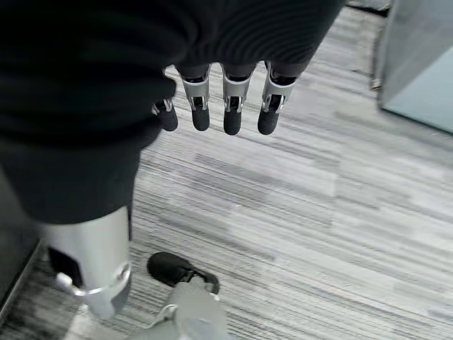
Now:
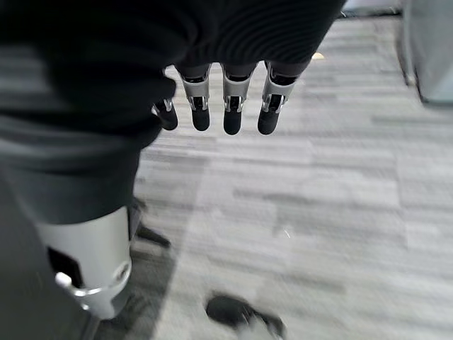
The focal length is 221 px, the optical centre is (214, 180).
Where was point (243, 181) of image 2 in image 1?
[205, 148]
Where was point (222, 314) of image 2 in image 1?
[163, 267]
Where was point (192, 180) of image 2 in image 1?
hidden
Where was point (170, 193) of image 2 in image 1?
hidden
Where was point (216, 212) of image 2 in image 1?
[174, 172]
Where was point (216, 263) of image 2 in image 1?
[165, 222]
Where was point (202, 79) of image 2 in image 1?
on the gripper
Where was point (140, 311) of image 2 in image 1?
hidden
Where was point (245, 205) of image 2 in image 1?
[202, 171]
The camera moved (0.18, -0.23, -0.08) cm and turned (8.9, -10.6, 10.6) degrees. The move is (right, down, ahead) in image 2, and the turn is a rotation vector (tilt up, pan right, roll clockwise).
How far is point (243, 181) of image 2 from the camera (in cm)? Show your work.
Same point in image 1: (205, 148)
Lens distortion: small
With the camera's turn undone = (205, 148) rotated by (-8.9, 10.6, -10.6) degrees = (243, 181)
Shift in x = 243 - 243 = 0 px, too small to triangulate
Depth ≈ 67.4 cm
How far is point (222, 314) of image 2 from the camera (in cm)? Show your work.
Same point in image 1: (163, 267)
Lens distortion: small
With the camera's turn undone = (163, 267) rotated by (-8.9, 10.6, -10.6) degrees = (223, 312)
Shift in y = 312 - 314 = -2 px, too small to triangulate
Depth ≈ 51.8 cm
